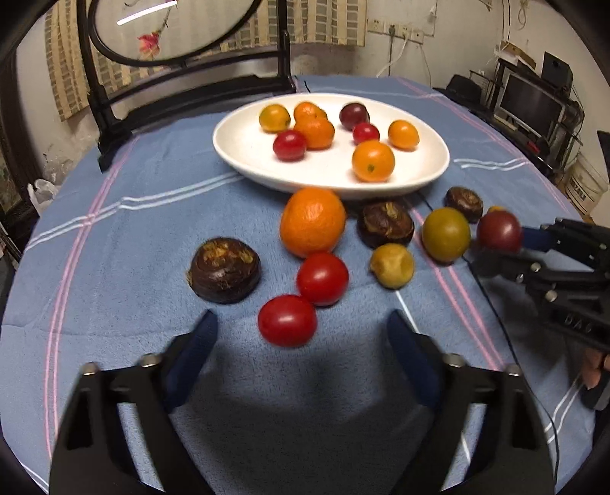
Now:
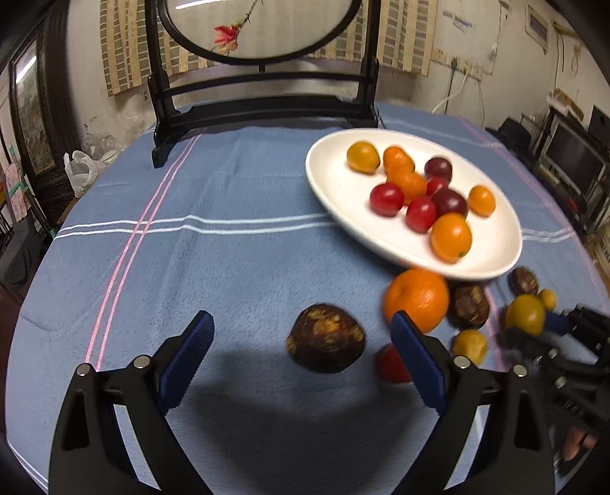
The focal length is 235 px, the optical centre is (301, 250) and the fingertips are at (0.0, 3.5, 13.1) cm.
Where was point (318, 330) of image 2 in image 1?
[207, 257]
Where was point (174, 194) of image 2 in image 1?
[115, 187]
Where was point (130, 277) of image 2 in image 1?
[80, 260]
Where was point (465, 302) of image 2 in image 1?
[374, 216]
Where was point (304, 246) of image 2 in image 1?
[214, 201]
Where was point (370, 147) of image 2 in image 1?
[280, 108]
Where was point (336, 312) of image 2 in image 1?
[227, 241]
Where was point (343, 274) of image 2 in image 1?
[247, 215]
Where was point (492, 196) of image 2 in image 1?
[413, 127]
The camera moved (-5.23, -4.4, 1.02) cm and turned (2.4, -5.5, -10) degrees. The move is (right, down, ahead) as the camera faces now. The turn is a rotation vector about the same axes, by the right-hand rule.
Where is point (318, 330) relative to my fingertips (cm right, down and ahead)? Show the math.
In image 1: (207, 257)
Lens distortion: small
With the camera's turn undone = (207, 257) rotated by (-2.4, 5.5, 10) degrees = (231, 252)
Parallax in x = 231 − 318 = -87 px
Pixels from centre = 231 − 301 = -70 px
Depth = (focal length × move right − pixels from centre × move ahead) ÷ parallax = (235 × (-5.23) − (-70) × 1.02) ÷ (-87) = (-1229.05 − (-71.4)) ÷ (-87) = -1157.65 ÷ (-87) = 13.3 cm
Right of the camera ≈ 1.0 cm
Down from the camera ≈ 4.7 cm
Offset = (right, down, depth) − fingertips = (1.0, 4.7, 13.3) − (0.0, 3.5, 13.1) = (1.0, 1.2, 0.2) cm
Would closing now pinch that exact spot? maybe
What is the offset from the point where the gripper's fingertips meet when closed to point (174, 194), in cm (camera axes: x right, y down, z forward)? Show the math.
In image 1: (115, 187)
Lens distortion: too large to triangulate
Estimated depth ≈ 23.6 cm
Right of the camera ≈ -14.5 cm
Down from the camera ≈ -6.5 cm
Offset = (right, down, depth) − fingertips = (-14.5, -6.5, 23.6) − (0.0, 3.5, 13.1) = (-14.5, -10.0, 10.5) cm
Would closing now pinch that exact spot? no
